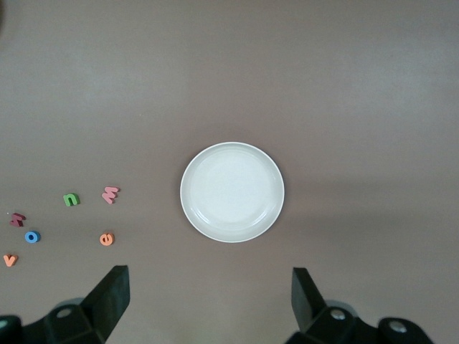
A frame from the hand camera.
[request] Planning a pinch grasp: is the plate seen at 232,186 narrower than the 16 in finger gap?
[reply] yes
